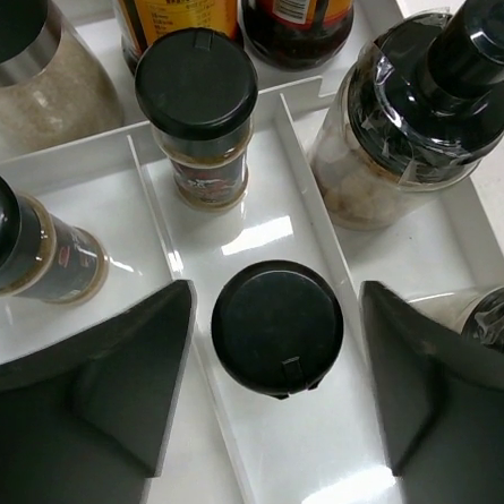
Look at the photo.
Measured sideways from the fingers, the position of the slim black-capped jar at [196, 79] is 1.0 inches to the left.
With respect to the gripper tips, the lateral displacement of the grey-lidded jar at [9, 53] is 3.7 inches to the left.
In the gripper's forward direction, the gap from the tips to the grey-lidded jar at [9, 53] measures 2.6 inches.
Along the gripper's pointing direction, the slim black-capped jar at [196, 79] lies ahead of the fingertips by 2.0 inches.
The straight-line distance between the gripper tips and the round black cap at [276, 315] is 0.7 inches.
